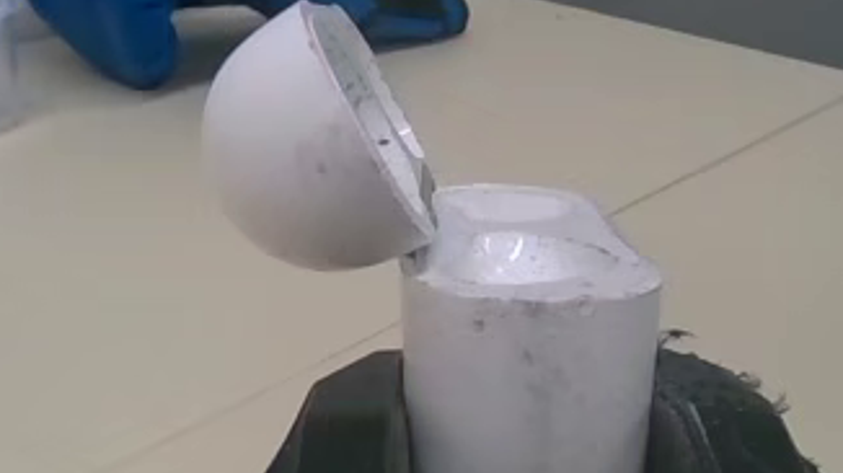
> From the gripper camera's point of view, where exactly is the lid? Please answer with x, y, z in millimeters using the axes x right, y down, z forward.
(-8, -9, 73)
